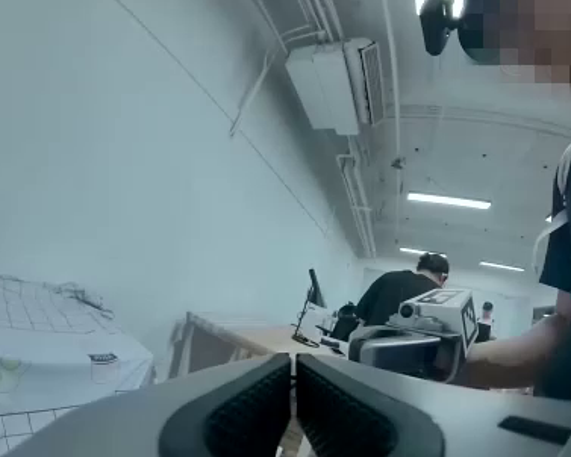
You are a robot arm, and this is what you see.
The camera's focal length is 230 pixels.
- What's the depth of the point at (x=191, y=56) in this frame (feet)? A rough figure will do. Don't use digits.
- Four feet.
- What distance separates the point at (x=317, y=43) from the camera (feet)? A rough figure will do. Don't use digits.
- Six feet.
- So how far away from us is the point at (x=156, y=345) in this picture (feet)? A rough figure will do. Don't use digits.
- Four feet.
